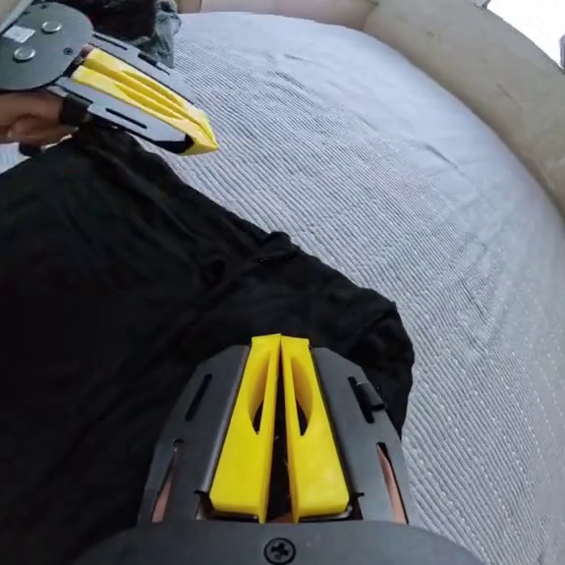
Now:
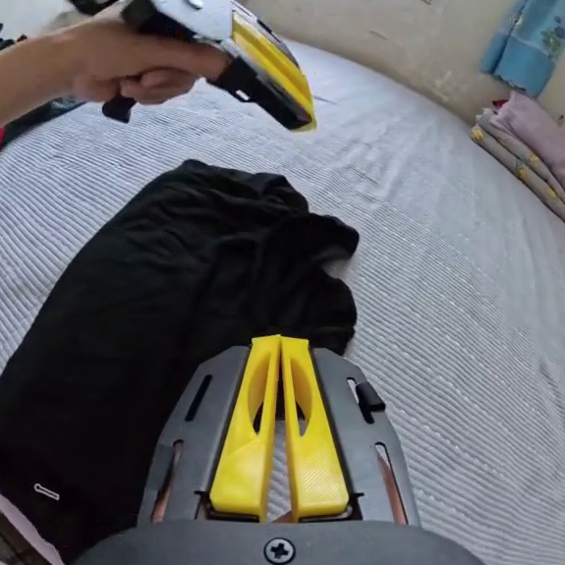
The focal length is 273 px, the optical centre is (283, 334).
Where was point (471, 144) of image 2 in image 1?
[564, 249]
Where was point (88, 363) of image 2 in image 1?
[91, 539]
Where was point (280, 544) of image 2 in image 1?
on the gripper
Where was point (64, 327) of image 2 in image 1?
[58, 476]
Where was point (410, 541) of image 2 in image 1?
on the gripper
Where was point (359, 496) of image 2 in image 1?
on the gripper
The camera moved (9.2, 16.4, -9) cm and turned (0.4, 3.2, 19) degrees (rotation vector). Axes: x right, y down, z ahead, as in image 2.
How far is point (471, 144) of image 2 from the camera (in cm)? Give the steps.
Same point in image 1: (564, 249)
Lens distortion: too large to triangulate
Estimated depth ≈ 87.0 cm
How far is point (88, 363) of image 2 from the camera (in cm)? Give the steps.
Same point in image 1: (91, 539)
Lens distortion: too large to triangulate
Estimated depth ≈ 22.0 cm
